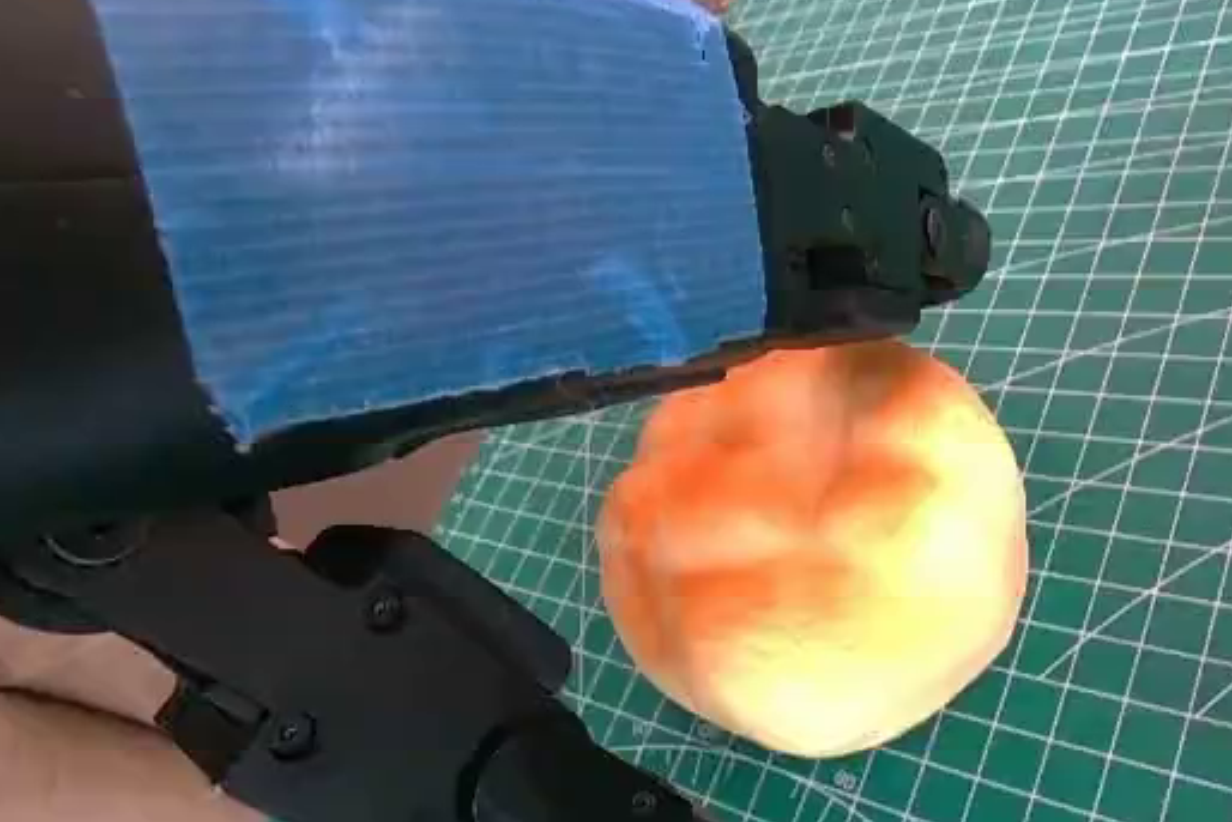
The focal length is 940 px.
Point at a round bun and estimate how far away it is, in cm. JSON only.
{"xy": [813, 545], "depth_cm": 14.3}
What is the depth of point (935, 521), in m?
0.142
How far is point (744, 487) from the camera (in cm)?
14.8
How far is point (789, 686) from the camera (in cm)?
14.5
